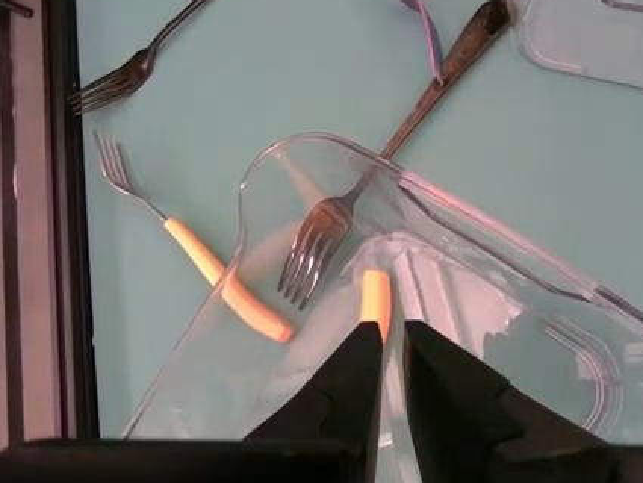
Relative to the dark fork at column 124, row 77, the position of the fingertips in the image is lower.
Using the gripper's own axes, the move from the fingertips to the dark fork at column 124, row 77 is 6.8 in to the left, 2.2 in up and 11.2 in forward.
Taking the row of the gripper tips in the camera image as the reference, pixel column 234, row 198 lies above it.
